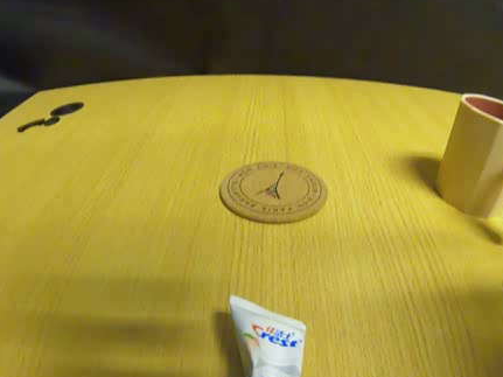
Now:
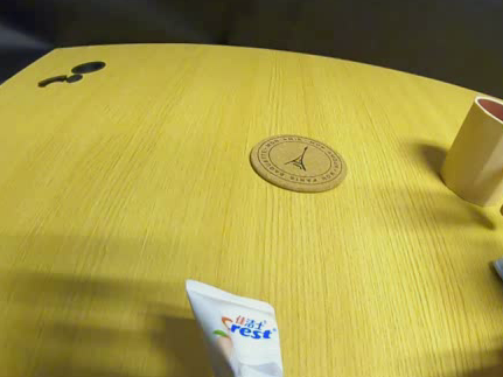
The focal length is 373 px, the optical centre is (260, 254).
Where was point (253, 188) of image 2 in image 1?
[222, 223]
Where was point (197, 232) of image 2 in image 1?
[158, 276]
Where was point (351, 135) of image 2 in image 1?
[334, 155]
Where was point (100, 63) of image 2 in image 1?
[79, 104]
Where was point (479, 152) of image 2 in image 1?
[474, 155]
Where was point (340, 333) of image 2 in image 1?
out of view
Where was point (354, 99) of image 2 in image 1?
[338, 117]
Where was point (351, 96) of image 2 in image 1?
[335, 113]
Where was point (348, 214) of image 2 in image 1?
[328, 242]
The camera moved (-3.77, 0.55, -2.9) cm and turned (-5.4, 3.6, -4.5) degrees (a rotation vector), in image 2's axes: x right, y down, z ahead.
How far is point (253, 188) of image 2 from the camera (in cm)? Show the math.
Match in image 1: (222, 223)
Lens distortion: too large to triangulate
Depth by eye: about 30.3 cm
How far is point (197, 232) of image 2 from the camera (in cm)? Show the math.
Match in image 1: (158, 276)
Lens distortion: small
Corrected for the turn = (158, 276) rotated by (5.4, -3.6, 4.5) degrees = (132, 232)
Disparity in x = 132 - 197 = -65 px
Pixels from centre = 132 - 260 = -128 px
Depth = (focal length * move right - pixels from centre * move ahead) / disparity = (373 * (-3.77) - (-128) * (-2.9)) / (-65) = (-1406.21 - 371.2) / (-65) = -1777.41 / (-65) = 27.3 cm
